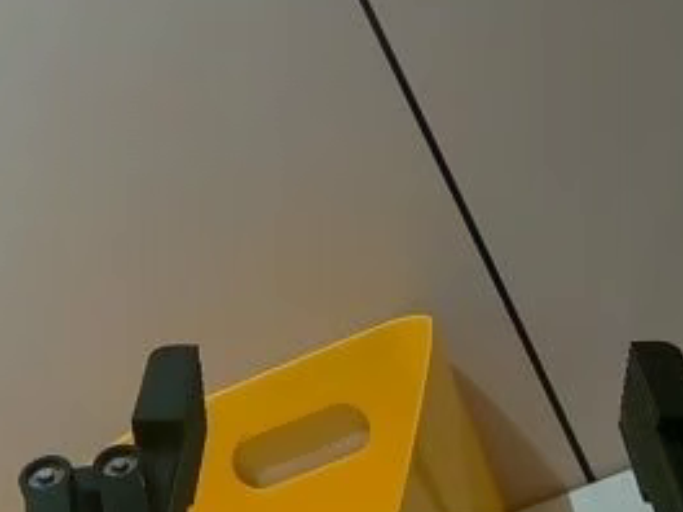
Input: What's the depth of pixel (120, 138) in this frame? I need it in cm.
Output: 53.4 cm
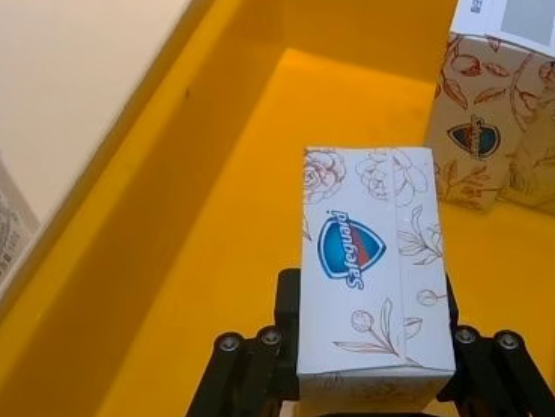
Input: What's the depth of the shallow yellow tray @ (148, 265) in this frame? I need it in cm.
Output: 23.2 cm
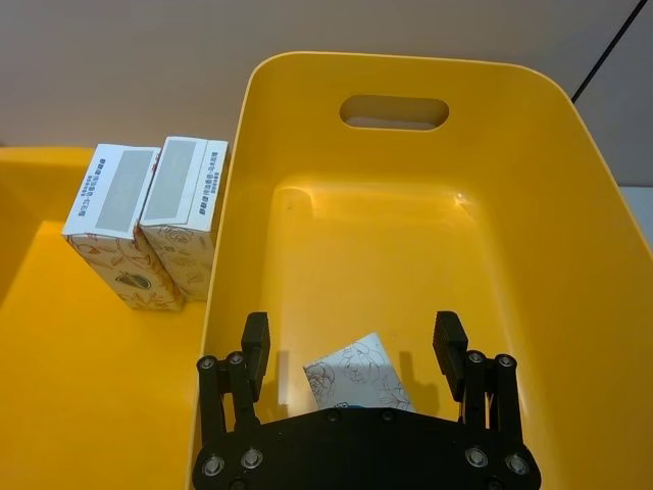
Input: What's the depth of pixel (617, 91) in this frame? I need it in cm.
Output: 28.8 cm
